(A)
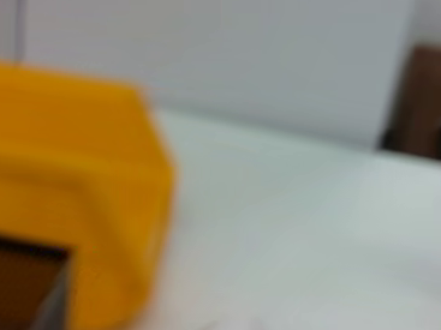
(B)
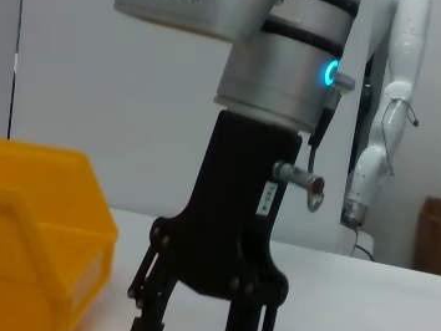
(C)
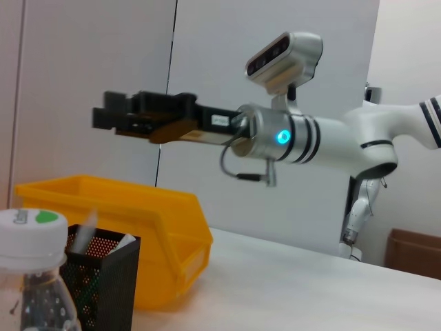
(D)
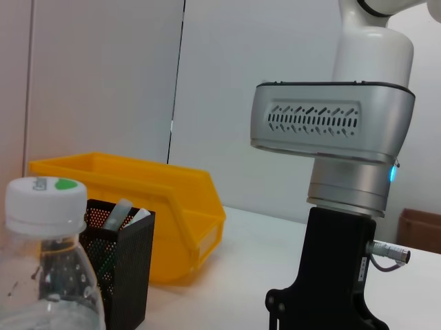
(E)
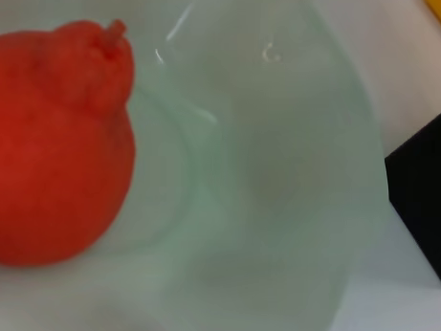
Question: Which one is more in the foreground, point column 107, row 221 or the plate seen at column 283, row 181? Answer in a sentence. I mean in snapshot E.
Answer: Weighing point column 107, row 221 against the plate seen at column 283, row 181 for camera distance, the nearer is point column 107, row 221.

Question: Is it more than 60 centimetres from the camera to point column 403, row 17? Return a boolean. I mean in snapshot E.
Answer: False

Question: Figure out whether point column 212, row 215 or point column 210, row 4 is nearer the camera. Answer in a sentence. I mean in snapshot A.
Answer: Depth-wise, of point column 210, row 4 and point column 212, row 215, the nearer is point column 212, row 215.

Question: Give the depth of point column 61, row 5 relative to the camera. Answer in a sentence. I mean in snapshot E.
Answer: Point column 61, row 5 appears at a camera distance of 27 centimetres.

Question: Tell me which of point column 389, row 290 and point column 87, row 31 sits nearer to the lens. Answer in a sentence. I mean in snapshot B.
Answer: Of point column 389, row 290 and point column 87, row 31, the lower depth value goes to point column 389, row 290.

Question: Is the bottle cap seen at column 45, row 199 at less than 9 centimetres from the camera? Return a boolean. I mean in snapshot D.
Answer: False

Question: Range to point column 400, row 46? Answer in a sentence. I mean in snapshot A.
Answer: The estimated depth of point column 400, row 46 from the camera is 75 centimetres.

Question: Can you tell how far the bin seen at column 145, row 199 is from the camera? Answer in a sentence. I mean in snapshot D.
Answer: From the lens, the bin seen at column 145, row 199 is about 46 centimetres away.

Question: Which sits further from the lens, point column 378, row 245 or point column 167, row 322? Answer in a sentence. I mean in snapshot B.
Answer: From the camera's viewpoint, the farther of point column 167, row 322 and point column 378, row 245 is point column 378, row 245.

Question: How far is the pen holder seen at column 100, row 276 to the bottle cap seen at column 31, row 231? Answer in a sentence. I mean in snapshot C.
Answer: The vector from the pen holder seen at column 100, row 276 to the bottle cap seen at column 31, row 231 has a length of 17 centimetres.

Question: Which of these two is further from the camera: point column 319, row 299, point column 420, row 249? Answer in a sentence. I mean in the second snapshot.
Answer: Comparing point column 420, row 249 and point column 319, row 299, the more distant object is point column 420, row 249.

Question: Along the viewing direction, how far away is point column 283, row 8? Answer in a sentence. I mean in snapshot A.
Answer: Seen from the camera, point column 283, row 8 lies at a depth of 75 centimetres.

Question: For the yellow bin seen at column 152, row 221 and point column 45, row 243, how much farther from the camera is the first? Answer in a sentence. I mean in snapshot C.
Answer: The range offset of the yellow bin seen at column 152, row 221 beyond point column 45, row 243 is 28 centimetres.

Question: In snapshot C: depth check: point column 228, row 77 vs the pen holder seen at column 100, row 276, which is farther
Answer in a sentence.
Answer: Ranking point column 228, row 77 and the pen holder seen at column 100, row 276 by depth, the farther comes out as point column 228, row 77.

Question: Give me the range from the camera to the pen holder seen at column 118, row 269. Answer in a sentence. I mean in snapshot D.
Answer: The pen holder seen at column 118, row 269 is at a depth of 34 centimetres.

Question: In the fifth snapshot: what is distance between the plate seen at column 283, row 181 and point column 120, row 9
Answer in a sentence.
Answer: The straight-line distance between the plate seen at column 283, row 181 and point column 120, row 9 is 11 centimetres.

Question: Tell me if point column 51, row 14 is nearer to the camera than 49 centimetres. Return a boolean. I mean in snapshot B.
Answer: False

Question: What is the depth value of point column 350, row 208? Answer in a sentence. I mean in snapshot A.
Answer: Point column 350, row 208 appears at a camera distance of 65 centimetres.

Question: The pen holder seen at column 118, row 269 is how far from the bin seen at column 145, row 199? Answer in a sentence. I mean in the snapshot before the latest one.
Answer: The Euclidean distance from the bin seen at column 145, row 199 to the pen holder seen at column 118, row 269 measures 13 centimetres.

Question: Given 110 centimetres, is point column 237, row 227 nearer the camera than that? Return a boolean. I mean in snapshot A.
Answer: True

